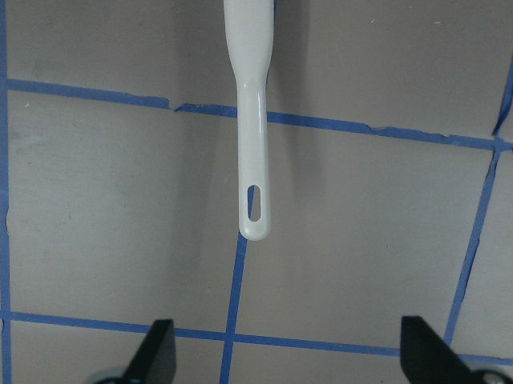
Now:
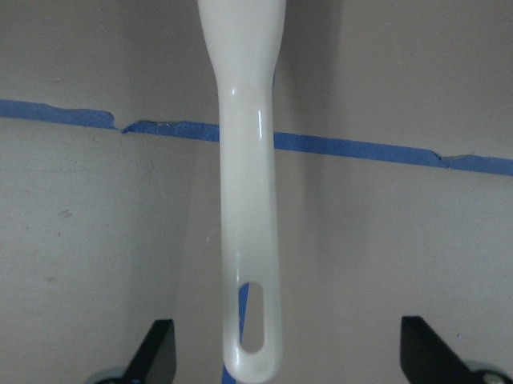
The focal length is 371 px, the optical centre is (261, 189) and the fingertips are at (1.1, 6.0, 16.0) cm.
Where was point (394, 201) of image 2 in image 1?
[342, 156]
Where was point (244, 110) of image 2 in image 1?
[251, 97]
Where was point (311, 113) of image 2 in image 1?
[290, 98]
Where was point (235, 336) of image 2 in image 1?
[245, 214]
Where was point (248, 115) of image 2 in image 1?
[253, 101]
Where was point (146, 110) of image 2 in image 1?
[189, 97]
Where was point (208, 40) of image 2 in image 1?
[230, 51]
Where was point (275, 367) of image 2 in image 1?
[266, 229]
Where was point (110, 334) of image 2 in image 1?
[161, 242]
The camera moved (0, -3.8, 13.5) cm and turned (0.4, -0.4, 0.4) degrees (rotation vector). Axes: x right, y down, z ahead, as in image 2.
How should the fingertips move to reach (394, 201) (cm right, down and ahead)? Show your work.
In image 1: (342, 156)
Lens distortion: small
With the camera's turn undone = (342, 156) rotated by (-0.4, 0.4, -0.4) degrees = (344, 158)
Shift in x = 344 - 394 = -50 px
Pixels from centre = 344 - 261 = 83 px
Depth = (focal length * move right - pixels from centre * move ahead) / shift = (371 * 0 - 83 * 13.5) / (-50) = (0 - 1120.5) / (-50) = -1120.5 / (-50) = 22.4 cm
Right of the camera = (x - centre x) * depth / focal length = (394 - 261) * 22.4 / 371 = 8.0 cm
Down from the camera = (y - centre y) * depth / focal length = (201 - 189) * 22.4 / 371 = 0.7 cm
Offset = (right, down, depth) - fingertips = (8.0, 0.7, 22.4) - (1.1, 6.0, 16.0) = (6.9, -5.3, 6.4) cm
If I closed now, would that point be between the fingertips? no
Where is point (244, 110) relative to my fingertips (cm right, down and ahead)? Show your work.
In image 1: (251, 97)
Lens distortion: small, but the parallax is too slight for a reliable depth
Estimated depth ≈ 15.3 cm
Right of the camera = (x - centre x) * depth / focal length = (244 - 261) * 15.3 / 371 = -0.7 cm
Down from the camera = (y - centre y) * depth / focal length = (110 - 189) * 15.3 / 371 = -3.3 cm
Offset = (right, down, depth) - fingertips = (-0.7, -3.3, 15.3) - (1.1, 6.0, 16.0) = (-1.8, -9.3, -0.7) cm
If I closed now, would that point be between the fingertips? no
